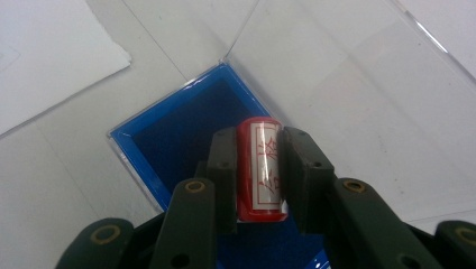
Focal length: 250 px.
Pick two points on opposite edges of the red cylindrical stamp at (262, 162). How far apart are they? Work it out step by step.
Actual size ≈ 4.0 cm
Endpoints: (262, 117), (262, 221)
Size in the image = 221 - 117 = 104 px
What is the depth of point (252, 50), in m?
0.182
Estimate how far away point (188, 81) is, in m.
0.168
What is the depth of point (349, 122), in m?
0.177
